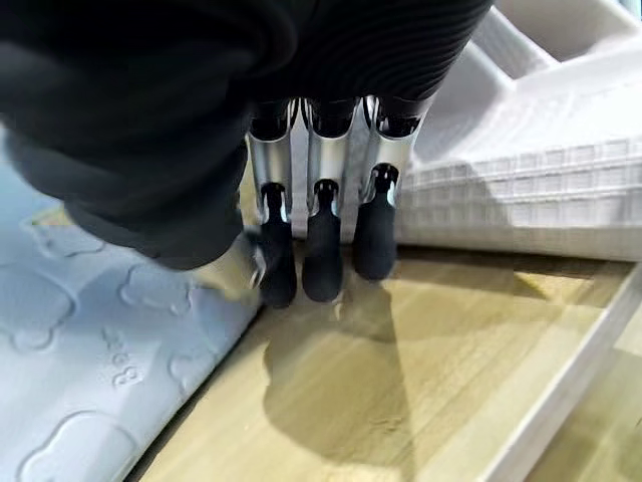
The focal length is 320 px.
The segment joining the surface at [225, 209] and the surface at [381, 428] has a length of 8.0 cm.
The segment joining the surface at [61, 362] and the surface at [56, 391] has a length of 1.1 cm.
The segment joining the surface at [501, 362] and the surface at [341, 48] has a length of 9.6 cm.
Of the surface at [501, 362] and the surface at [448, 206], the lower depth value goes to the surface at [501, 362].
